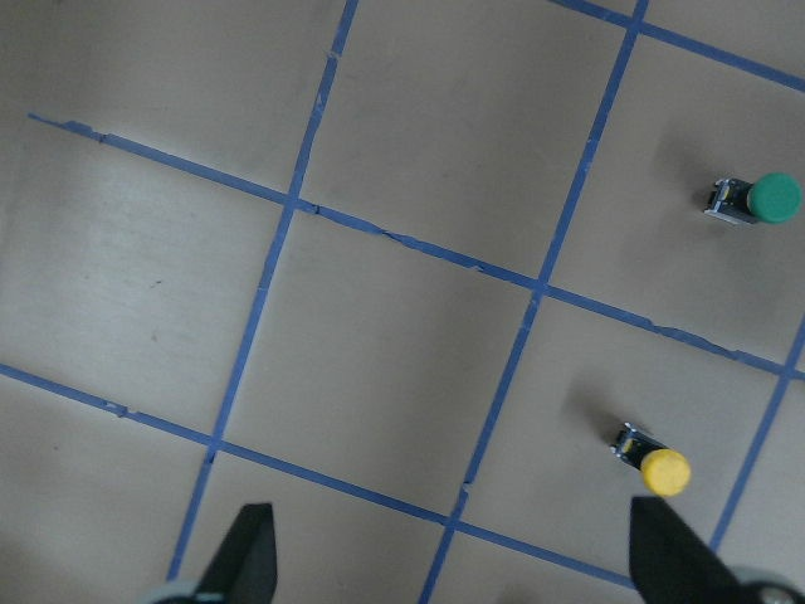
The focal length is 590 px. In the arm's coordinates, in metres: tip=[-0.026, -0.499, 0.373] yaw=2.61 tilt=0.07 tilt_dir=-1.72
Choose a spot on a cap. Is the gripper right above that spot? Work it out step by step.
Cap: pixel (663, 468)
Going straight down, the gripper lands at: (430, 344)
Gap right in the picture: about 0.184 m
Gap up in the picture: about -0.095 m
Picture right, in the arm's axes = (cos(yaw), sin(yaw)) = (cos(2.61), sin(2.61)) = (-0.862, 0.507)
Picture up, in the arm's axes = (-sin(yaw), cos(yaw)) = (-0.507, -0.862)
Move = gap right * picture right + gap up * picture up = 0.184 * (-0.862, 0.507) + (-0.095) * (-0.507, -0.862) = (-0.110, 0.175) m
Goal = tip + move = (-0.026, -0.499) + (-0.110, 0.175) = (-0.136, -0.324) m
Distance to move = sqrt((-0.110)^2 + 0.175^2) = 0.207 m
Lined up (within 0.02 m)? 0.207 >= 0.02, so no
